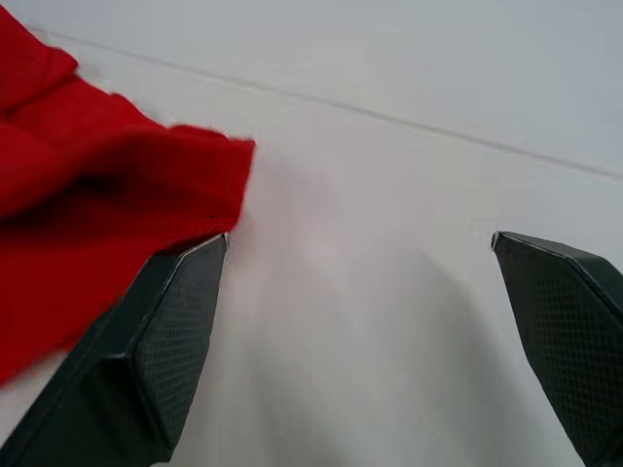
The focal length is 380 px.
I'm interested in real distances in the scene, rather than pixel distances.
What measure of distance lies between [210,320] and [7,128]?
113mm

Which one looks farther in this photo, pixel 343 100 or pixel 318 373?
pixel 343 100

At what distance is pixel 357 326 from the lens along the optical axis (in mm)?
111

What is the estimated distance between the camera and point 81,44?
0.202 metres

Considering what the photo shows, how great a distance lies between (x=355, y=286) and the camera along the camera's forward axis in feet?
0.389

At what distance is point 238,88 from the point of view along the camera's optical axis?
0.605 ft

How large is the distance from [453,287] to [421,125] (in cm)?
8.4

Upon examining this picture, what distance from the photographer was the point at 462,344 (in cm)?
10.5

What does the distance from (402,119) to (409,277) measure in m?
0.085

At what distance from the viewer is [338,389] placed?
0.329 feet

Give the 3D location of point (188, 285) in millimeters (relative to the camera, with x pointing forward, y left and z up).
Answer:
(74, 24, -11)

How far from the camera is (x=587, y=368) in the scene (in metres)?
0.064

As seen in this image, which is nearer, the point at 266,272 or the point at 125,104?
the point at 266,272

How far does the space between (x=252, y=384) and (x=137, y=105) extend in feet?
0.438

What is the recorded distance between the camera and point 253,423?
3.70 inches

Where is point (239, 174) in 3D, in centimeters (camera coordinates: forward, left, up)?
(12.4, 2.3, 1.8)

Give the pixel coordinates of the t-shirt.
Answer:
(117, 184)

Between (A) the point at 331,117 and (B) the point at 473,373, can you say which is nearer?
(B) the point at 473,373
